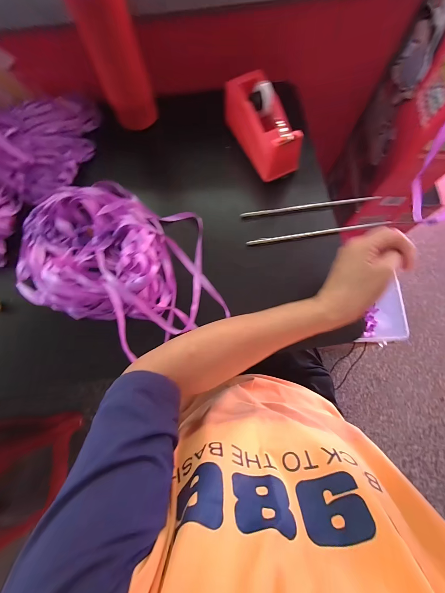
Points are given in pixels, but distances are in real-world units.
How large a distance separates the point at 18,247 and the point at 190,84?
0.413 m

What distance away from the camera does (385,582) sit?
0.149 meters

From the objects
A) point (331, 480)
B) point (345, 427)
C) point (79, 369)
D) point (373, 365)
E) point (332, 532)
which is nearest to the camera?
point (332, 532)

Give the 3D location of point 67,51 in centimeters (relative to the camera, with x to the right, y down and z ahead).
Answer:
(-26.9, -42.4, 43.2)

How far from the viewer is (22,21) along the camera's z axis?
0.380 m

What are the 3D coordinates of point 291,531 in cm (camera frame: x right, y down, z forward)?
(5.4, 18.3, 18.2)

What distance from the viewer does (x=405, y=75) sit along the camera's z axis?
0.453m

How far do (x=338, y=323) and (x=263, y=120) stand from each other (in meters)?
0.329

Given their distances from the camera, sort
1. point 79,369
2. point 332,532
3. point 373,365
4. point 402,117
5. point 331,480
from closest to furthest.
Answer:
point 332,532, point 331,480, point 402,117, point 373,365, point 79,369

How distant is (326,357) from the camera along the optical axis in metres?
1.083

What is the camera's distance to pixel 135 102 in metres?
0.403

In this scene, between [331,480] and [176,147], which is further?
[176,147]

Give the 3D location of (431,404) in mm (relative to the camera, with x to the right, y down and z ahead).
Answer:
(906, 473, 1026)

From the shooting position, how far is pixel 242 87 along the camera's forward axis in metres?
0.373

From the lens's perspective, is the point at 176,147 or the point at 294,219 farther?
the point at 176,147

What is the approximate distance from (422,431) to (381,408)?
18.4 centimetres

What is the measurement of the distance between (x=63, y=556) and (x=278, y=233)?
1.277ft

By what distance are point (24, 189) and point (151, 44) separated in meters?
0.309

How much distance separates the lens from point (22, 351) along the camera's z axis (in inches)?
37.17

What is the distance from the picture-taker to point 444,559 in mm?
168

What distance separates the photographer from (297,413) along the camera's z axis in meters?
0.364

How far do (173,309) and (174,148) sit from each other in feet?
1.139

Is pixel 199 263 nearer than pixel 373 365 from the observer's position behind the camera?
Yes
